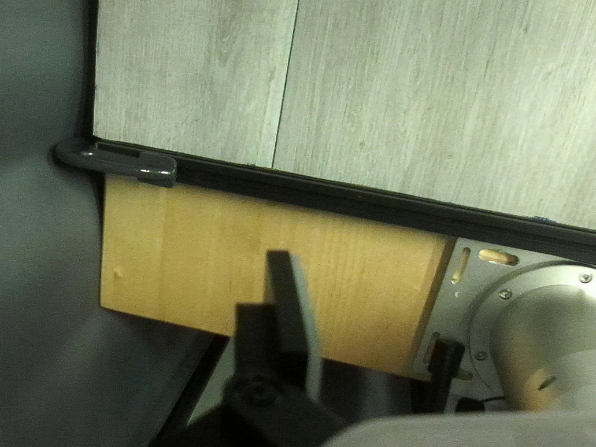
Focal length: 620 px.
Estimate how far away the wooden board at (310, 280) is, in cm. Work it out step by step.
Physical size ≈ 28.9 cm
Edges: (104, 235), (429, 307)
Apparent size = sqrt((429 - 104)^2 + (307 - 235)^2) = 333 px
Depth = focal length * physical size / apparent size = 620 * 28.9 / 333 = 53.8 cm
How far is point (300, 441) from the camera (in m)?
0.096
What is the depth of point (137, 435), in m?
0.708
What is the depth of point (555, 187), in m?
0.456
